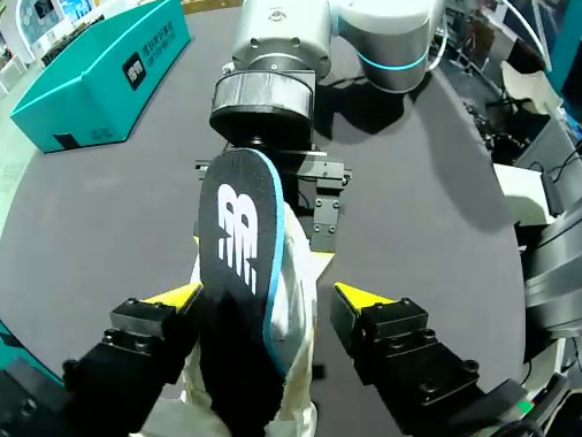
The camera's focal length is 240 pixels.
Prompt: Does the camera see the surface at (89, 305) from a shorter distance than the surface at (297, 146)? (Y/N)
Response: N.

Prompt: How far off is the surface at (336, 263) from whoever took this picture (centimeters)?
Response: 24.5 cm.

Prompt: is the surface at (107, 121) behind the surface at (336, 170) depth-wise
(Y/N)
Response: Y.

Prompt: How far into the scene is the surface at (143, 135), counting from the camera (centimeters)?
Response: 32.2 cm.

